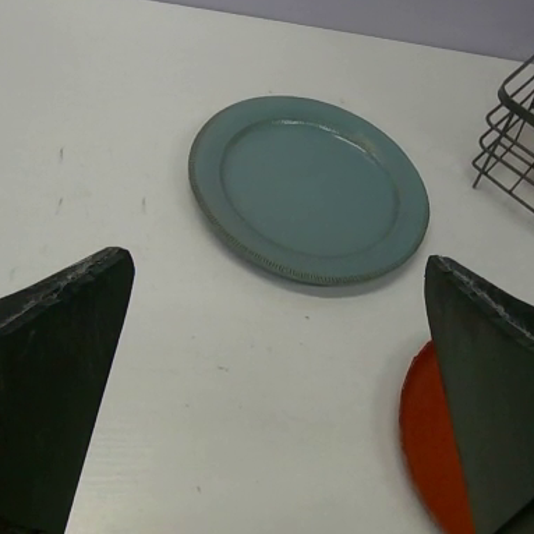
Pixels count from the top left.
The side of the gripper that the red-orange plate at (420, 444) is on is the right.
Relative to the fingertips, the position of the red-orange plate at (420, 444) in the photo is lower.
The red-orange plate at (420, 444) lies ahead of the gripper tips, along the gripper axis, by 2.7 centimetres.
